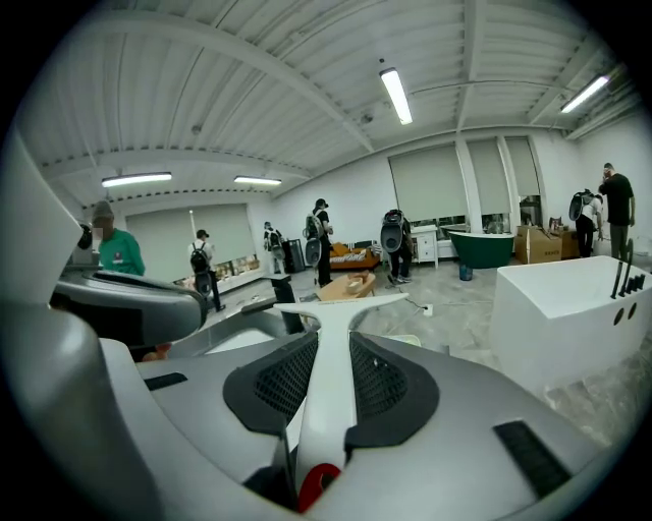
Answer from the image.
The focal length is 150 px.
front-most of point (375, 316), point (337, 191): point (375, 316)
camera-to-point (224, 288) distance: 12.2 ft
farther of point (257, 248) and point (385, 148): point (257, 248)
